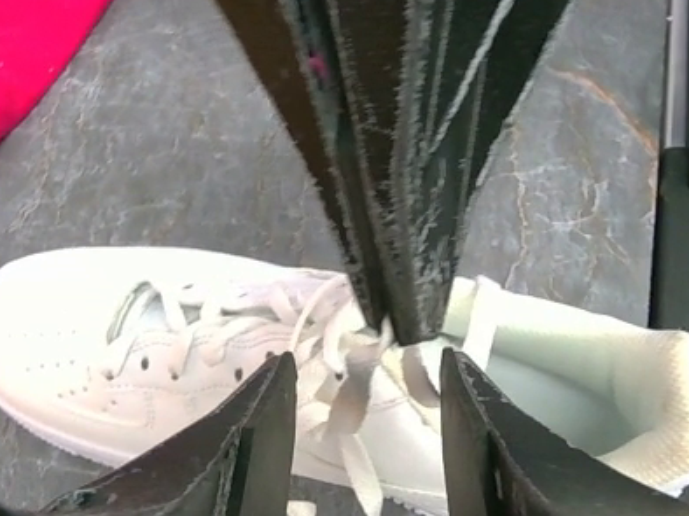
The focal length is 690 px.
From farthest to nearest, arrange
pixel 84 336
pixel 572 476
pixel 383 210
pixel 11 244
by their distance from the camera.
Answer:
pixel 11 244
pixel 84 336
pixel 383 210
pixel 572 476

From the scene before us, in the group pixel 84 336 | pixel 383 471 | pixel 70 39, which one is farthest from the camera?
pixel 70 39

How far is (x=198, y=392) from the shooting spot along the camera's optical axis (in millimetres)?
232

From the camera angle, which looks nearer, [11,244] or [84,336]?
[84,336]

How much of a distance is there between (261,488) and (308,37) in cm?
6.6

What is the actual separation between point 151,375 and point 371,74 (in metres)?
0.17

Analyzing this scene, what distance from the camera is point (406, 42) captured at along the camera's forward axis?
0.09 meters

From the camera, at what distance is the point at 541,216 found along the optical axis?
1.157ft

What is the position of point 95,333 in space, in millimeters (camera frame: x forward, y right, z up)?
(249, -89, -27)

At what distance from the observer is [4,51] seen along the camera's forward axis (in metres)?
0.40

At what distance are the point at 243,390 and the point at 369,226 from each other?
3.7 centimetres

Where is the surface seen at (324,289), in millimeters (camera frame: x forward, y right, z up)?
(204, -6, -9)

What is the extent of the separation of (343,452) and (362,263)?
104 millimetres

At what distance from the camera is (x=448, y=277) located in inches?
5.32

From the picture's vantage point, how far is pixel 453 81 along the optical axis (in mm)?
115

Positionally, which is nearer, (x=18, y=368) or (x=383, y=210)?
(x=383, y=210)

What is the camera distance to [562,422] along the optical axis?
0.851ft

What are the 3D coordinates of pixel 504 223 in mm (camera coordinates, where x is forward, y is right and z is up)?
(351, 83, 18)

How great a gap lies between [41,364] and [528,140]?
0.27 metres

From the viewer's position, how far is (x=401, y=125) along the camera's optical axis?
10.2cm

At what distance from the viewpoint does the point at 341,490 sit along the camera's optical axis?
28.7 centimetres

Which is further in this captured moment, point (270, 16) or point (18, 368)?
point (18, 368)

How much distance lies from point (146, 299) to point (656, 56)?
0.33m
